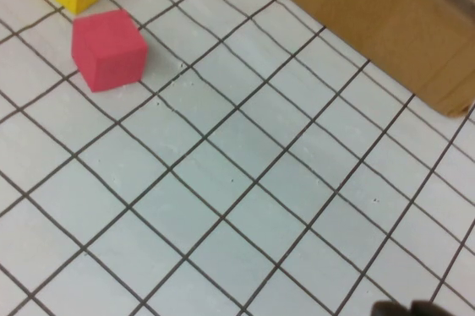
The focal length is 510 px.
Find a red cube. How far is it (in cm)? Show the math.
Location: (109, 47)
Opposite edges: (101, 14), (117, 86)
Size in the image = sqrt((117 - 101)^2 + (86 - 14)^2) = 74 px
True size: about 4.9 cm
Distance = focal length * true size / size in the image = 510 * 4.9 / 74 = 33.8 cm
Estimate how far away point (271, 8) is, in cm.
42.9
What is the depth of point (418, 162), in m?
0.401
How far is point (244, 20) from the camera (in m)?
0.415
